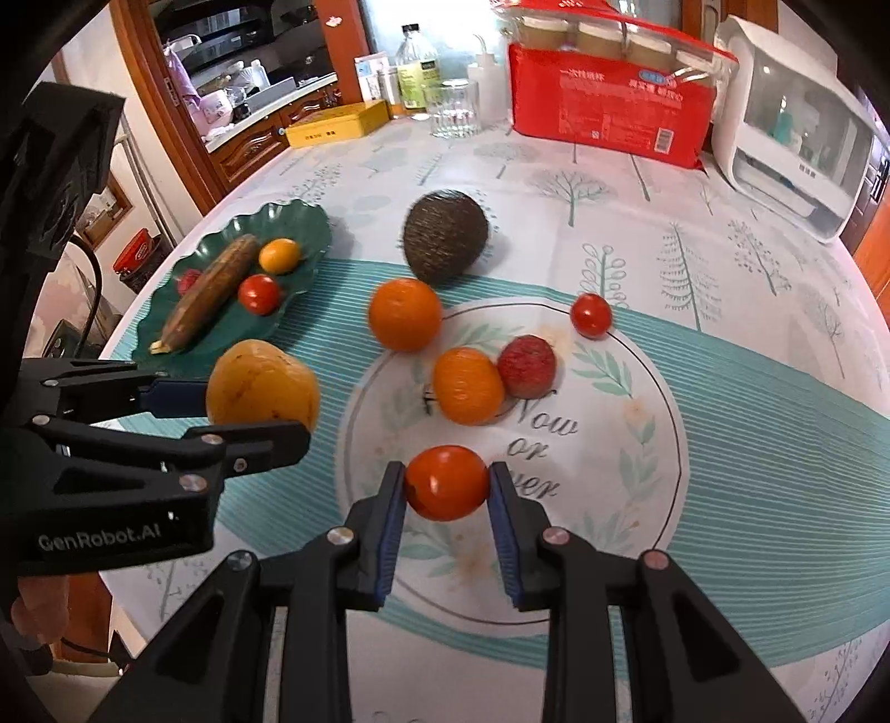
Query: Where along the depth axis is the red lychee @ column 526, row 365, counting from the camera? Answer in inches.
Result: 6.8 inches.
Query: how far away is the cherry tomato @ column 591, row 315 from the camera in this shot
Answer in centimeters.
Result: 18.9 centimeters.
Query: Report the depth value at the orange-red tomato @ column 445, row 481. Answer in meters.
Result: 0.104 meters.
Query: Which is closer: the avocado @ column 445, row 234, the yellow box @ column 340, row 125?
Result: The avocado.
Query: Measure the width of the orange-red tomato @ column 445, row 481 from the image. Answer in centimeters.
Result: 2.8 centimeters.
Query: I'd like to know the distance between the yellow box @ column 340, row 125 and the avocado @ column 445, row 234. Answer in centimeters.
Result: 46.0 centimeters.
